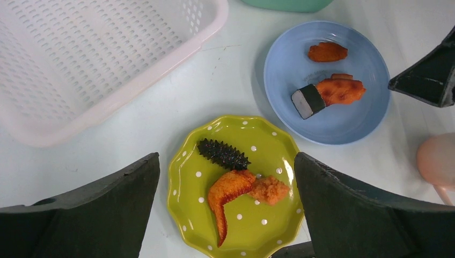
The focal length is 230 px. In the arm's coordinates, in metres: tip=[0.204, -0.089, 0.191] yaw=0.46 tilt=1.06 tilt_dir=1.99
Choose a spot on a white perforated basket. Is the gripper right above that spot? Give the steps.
White perforated basket: at (89, 49)
Going straight down, the gripper lands at: (218, 167)
Offset right in the picture ≈ -0.193 m
Offset up in the picture ≈ 0.173 m
Picture right, in the arm's axes = (cos(yaw), sin(yaw)) = (cos(0.46), sin(0.46)) = (0.896, 0.444)
Picture up, in the arm's axes = (-sin(yaw), cos(yaw)) = (-0.444, 0.896)
Move = offset right * picture right + offset up * picture up = -0.193 * (0.896, 0.444) + 0.173 * (-0.444, 0.896) = (-0.250, 0.069) m
Goal = tip + move = (0.204, -0.089) + (-0.250, 0.069) = (-0.046, -0.020) m
Distance to move = sqrt((-0.250)^2 + 0.069^2) = 0.259 m
Lined up (within 0.02 m)? 0.259 >= 0.02, so no
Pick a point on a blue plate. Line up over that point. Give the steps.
Blue plate: at (343, 123)
Going straight down, the gripper lands at: (218, 167)
Offset right in the picture ≈ 0.194 m
Offset up in the picture ≈ 0.067 m
Picture right, in the arm's axes = (cos(yaw), sin(yaw)) = (cos(0.46), sin(0.46)) = (0.896, 0.444)
Picture up, in the arm's axes = (-sin(yaw), cos(yaw)) = (-0.444, 0.896)
Move = offset right * picture right + offset up * picture up = 0.194 * (0.896, 0.444) + 0.067 * (-0.444, 0.896) = (0.144, 0.146) m
Goal = tip + move = (0.204, -0.089) + (0.144, 0.146) = (0.348, 0.057) m
Distance to move = sqrt(0.144^2 + 0.146^2) = 0.205 m
Lined up before the move (within 0.02 m)? 0.205 >= 0.02, so no
